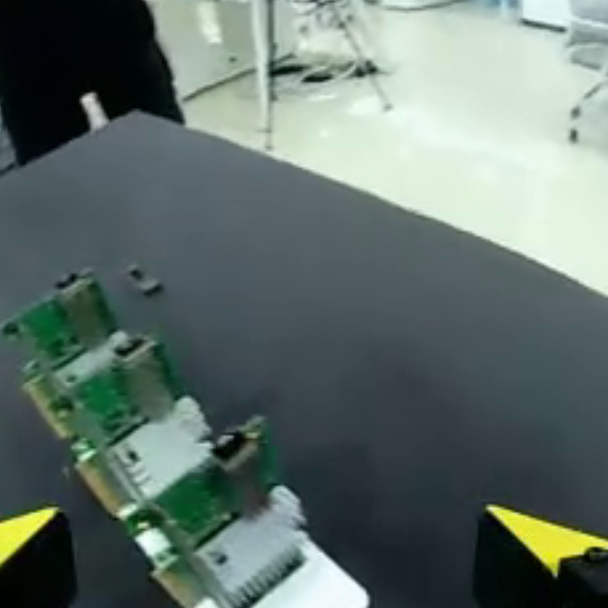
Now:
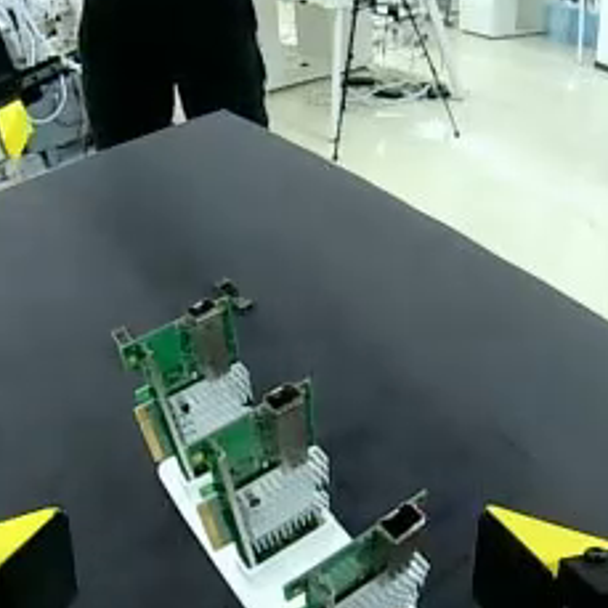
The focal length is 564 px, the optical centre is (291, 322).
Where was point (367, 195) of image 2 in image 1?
[271, 165]
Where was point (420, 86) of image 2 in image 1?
[348, 65]
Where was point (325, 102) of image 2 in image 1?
[254, 94]
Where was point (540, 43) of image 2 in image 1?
[464, 8]
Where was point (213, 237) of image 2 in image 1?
[126, 227]
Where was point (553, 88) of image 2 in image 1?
[482, 50]
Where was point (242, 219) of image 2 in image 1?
[153, 206]
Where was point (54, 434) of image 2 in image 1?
out of view
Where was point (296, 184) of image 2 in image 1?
[203, 166]
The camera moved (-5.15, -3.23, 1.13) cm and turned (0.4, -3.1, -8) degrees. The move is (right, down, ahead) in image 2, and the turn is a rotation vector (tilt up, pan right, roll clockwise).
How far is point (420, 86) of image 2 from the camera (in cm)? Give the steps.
Same point in image 1: (348, 65)
Lens distortion: too large to triangulate
Estimated depth ≈ 318.3 cm
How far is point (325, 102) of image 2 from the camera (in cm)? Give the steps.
Same point in image 1: (254, 94)
Lens distortion: too large to triangulate
Estimated depth ≈ 313.5 cm
